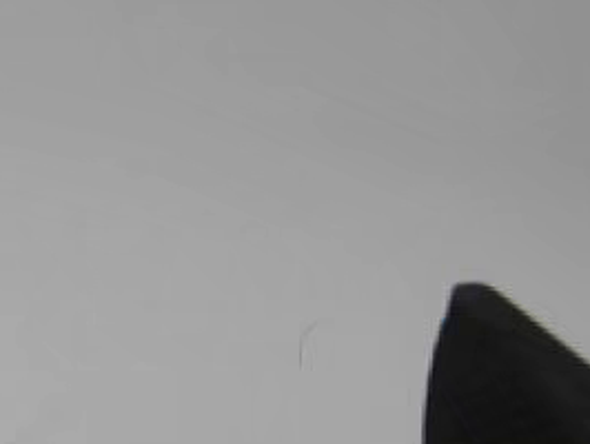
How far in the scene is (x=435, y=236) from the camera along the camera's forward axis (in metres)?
0.409

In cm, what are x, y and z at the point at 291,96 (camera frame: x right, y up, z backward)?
(-0.1, 5.0, -43.4)

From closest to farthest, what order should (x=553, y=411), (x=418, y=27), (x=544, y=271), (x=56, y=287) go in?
(x=553, y=411), (x=56, y=287), (x=544, y=271), (x=418, y=27)

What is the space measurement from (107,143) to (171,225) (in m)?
0.043

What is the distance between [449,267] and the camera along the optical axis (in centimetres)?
40.2

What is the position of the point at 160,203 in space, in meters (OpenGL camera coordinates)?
(-0.049, 0.007, -0.395)

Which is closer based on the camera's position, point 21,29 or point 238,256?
point 238,256

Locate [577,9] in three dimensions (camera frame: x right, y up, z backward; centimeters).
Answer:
(12.2, 9.2, -48.8)

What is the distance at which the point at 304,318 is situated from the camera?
1.248 feet

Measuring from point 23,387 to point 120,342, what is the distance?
1.39 inches

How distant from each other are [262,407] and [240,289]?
1.71 inches

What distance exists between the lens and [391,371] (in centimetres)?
37.5

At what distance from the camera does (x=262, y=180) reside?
409mm

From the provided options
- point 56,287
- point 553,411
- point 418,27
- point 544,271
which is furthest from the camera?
point 418,27

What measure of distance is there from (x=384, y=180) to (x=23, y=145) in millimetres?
137

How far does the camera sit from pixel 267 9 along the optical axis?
0.458 meters

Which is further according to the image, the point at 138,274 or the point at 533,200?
the point at 533,200

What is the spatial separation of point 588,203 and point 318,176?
0.337 feet

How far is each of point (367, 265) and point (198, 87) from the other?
9.9cm

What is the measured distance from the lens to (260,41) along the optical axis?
1.470ft

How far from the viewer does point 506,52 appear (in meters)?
0.467

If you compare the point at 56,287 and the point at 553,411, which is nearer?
the point at 553,411

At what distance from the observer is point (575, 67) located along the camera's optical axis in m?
0.468
